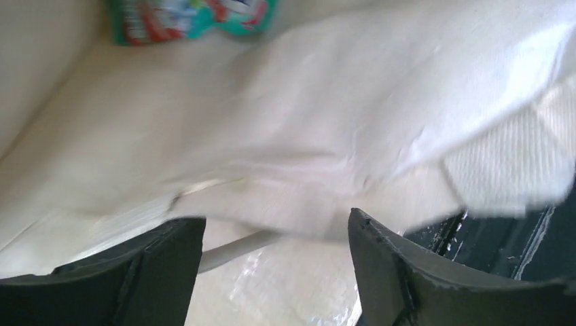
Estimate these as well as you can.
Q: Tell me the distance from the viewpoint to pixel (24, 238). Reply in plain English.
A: Along the camera's viewing axis, pixel (24, 238) is 30.5 centimetres out.
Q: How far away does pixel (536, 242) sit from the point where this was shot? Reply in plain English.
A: The camera's distance to pixel (536, 242) comes out to 26.2 centimetres.
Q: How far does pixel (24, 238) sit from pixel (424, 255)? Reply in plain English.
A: The vector from pixel (424, 255) to pixel (24, 238) has a length of 39.2 centimetres.
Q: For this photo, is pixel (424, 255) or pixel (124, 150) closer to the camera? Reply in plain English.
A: In the comparison between pixel (424, 255) and pixel (124, 150), the closer to the camera is pixel (424, 255).
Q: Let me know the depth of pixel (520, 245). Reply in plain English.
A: Pixel (520, 245) has a depth from the camera of 26.4 centimetres.
